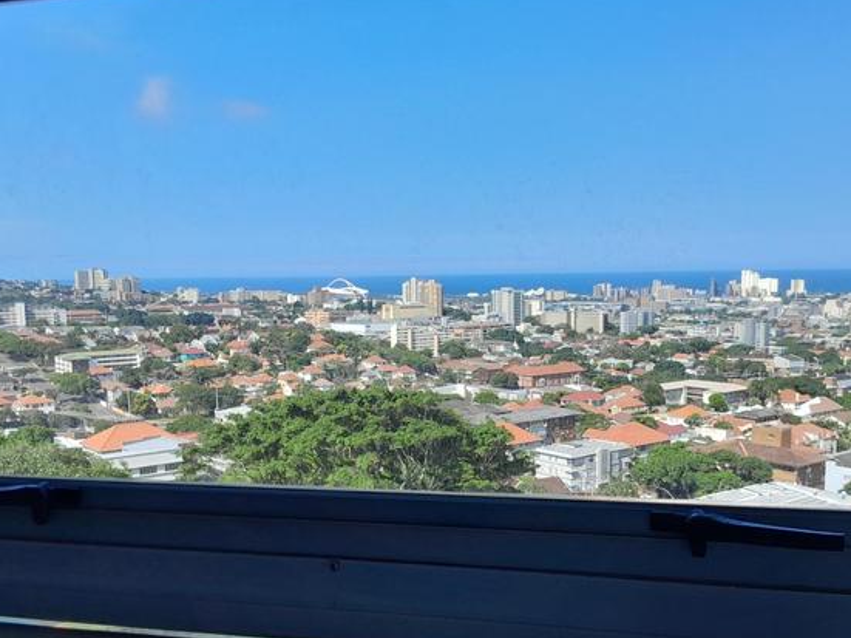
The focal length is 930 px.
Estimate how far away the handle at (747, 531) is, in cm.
62.0
